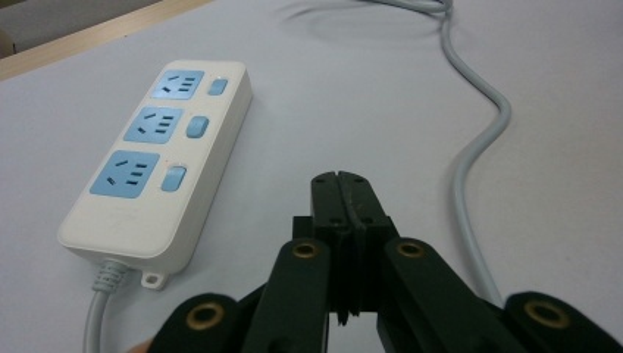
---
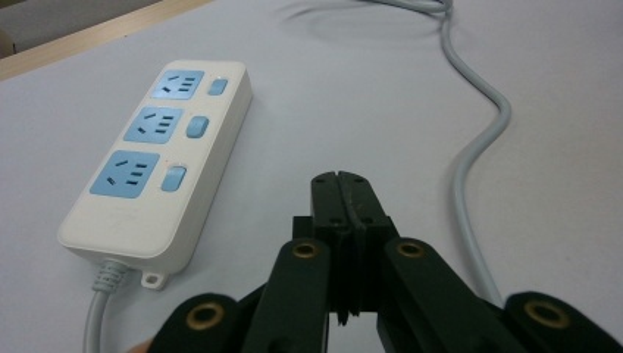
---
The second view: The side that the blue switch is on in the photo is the left.
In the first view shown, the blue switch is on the left.
